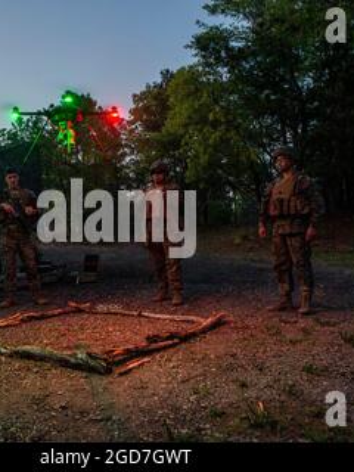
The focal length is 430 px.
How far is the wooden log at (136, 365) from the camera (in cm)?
447.1
